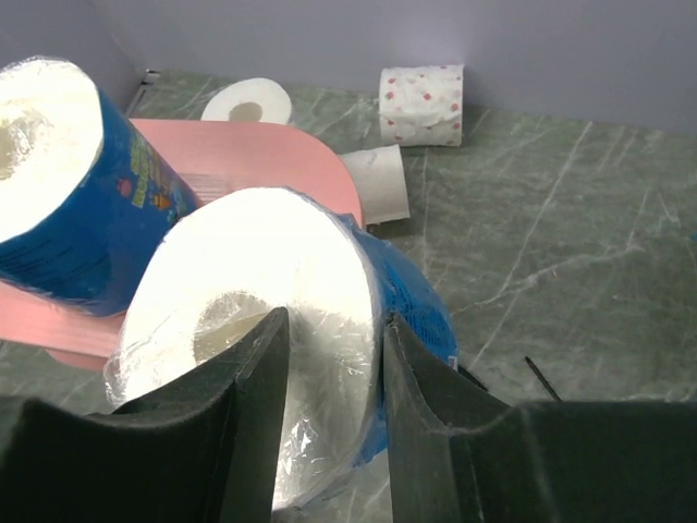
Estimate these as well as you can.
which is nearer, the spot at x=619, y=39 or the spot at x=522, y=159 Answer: the spot at x=619, y=39
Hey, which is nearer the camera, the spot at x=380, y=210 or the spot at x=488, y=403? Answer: the spot at x=488, y=403
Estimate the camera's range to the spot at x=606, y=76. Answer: 621 millimeters
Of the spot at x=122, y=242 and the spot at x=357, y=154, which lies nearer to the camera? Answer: the spot at x=122, y=242
